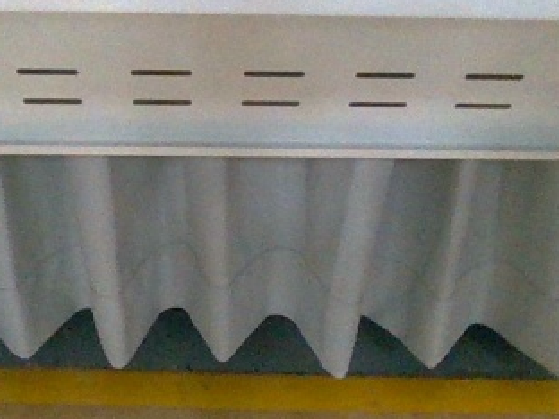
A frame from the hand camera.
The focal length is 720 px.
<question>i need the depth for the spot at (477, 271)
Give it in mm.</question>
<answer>827 mm</answer>
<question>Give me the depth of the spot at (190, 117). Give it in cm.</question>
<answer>55.8 cm</answer>
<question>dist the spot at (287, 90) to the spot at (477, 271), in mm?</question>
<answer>384 mm</answer>
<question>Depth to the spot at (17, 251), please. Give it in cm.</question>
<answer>70.7 cm</answer>
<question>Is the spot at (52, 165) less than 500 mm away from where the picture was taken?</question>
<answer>no</answer>
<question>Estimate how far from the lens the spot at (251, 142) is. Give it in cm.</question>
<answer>58.5 cm</answer>
